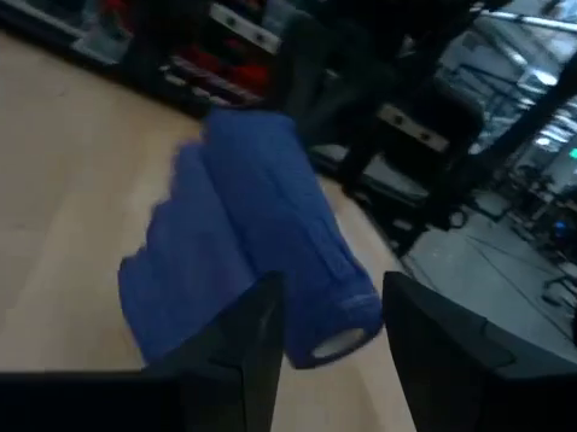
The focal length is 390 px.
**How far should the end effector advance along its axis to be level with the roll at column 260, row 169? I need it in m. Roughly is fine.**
Around 0.06 m.

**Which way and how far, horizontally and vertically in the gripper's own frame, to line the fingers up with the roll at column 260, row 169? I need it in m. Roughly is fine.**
Left: 0.03 m; up: 0.02 m.

